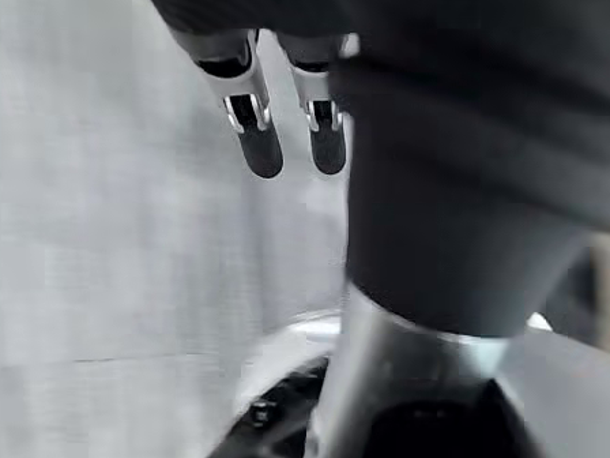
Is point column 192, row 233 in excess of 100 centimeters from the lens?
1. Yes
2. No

2. No

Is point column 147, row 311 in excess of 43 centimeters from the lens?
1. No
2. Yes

2. Yes

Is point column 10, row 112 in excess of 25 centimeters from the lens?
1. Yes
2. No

1. Yes

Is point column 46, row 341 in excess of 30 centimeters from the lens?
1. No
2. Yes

2. Yes

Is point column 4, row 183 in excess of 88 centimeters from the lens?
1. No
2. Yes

1. No

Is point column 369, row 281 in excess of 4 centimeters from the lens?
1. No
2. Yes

2. Yes

